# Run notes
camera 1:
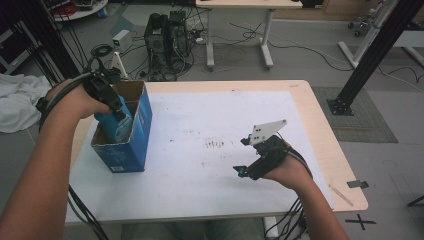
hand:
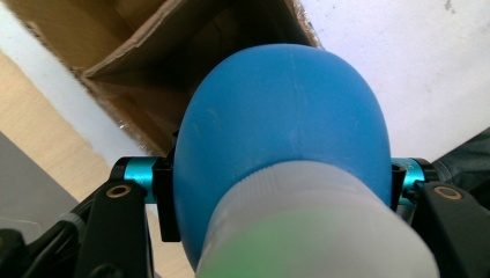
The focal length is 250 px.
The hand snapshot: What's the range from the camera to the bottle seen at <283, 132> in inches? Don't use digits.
three inches
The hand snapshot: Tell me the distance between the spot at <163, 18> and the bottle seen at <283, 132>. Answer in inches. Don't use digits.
three inches
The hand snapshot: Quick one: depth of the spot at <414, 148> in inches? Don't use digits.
twelve inches
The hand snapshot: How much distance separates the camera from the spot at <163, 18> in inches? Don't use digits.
four inches
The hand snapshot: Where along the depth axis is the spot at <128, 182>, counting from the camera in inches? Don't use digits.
four inches
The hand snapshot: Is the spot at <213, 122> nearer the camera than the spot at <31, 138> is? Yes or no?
yes
